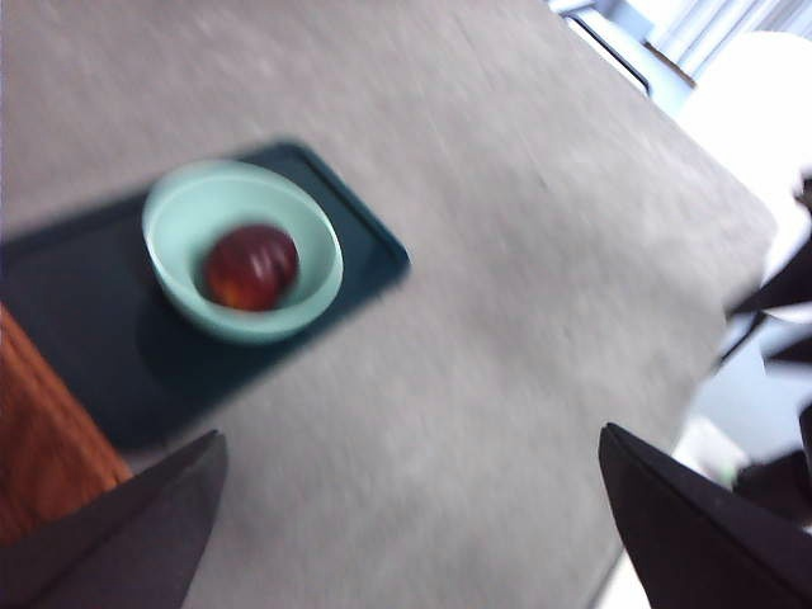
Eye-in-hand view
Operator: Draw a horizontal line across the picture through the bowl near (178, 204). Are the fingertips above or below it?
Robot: below
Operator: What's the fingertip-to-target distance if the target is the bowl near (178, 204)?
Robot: 31.0 cm
